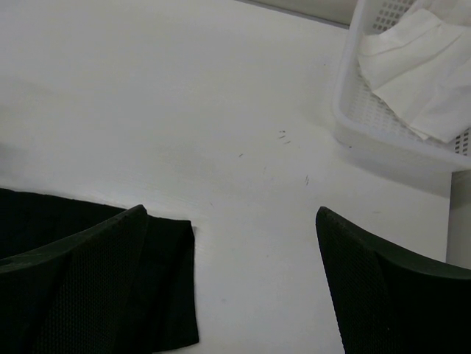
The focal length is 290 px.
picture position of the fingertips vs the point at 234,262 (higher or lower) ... higher
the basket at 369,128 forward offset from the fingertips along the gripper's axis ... 8.7 inches
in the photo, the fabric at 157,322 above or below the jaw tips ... below
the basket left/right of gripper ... right
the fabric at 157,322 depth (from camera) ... 15.2 inches
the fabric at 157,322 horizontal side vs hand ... left
